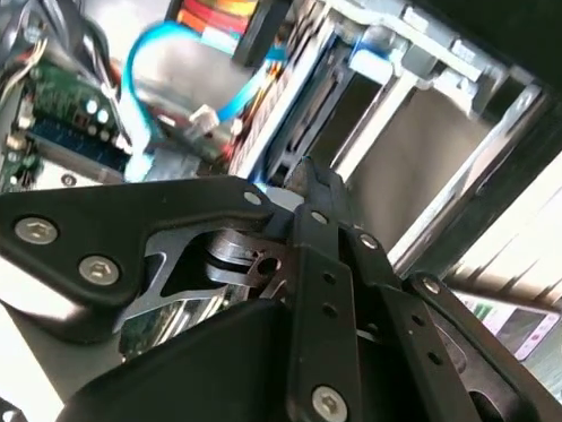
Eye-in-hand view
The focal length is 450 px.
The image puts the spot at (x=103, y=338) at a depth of 0.072 metres.
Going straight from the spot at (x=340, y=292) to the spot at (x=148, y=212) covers 0.042 metres.
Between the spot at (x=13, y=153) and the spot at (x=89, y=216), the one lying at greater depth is the spot at (x=13, y=153).
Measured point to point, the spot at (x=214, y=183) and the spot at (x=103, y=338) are 0.049 metres apart.
